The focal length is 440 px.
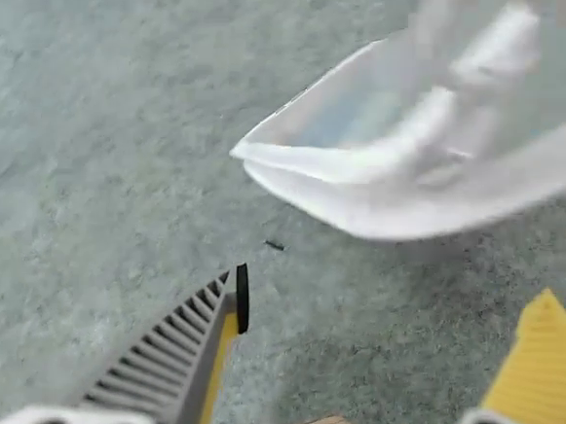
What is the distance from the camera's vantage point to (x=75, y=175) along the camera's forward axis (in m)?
0.291

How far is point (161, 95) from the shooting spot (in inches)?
11.72

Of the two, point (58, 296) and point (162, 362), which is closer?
point (162, 362)

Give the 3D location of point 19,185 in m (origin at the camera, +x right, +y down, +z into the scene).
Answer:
(-0.176, -0.018, 0.291)

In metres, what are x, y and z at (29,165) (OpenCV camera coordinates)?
(-0.170, -0.031, 0.292)

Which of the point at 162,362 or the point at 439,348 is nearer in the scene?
the point at 162,362

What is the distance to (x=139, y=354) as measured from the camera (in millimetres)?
95

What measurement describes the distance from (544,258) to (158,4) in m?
0.305

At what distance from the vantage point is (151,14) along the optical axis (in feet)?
1.005

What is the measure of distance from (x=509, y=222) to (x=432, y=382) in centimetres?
11.0

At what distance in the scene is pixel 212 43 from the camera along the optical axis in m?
0.303

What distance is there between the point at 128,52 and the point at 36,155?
94mm

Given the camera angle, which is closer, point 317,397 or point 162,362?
point 162,362

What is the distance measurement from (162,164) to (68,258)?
0.085m

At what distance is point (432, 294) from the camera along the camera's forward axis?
0.278 metres

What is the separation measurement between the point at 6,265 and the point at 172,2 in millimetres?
211

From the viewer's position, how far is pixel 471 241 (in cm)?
28.3

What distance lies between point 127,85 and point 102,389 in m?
0.257

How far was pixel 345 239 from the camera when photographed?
0.928 feet

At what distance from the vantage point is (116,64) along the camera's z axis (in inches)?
11.86

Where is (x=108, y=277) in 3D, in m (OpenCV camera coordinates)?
(-0.112, 0.042, 0.281)
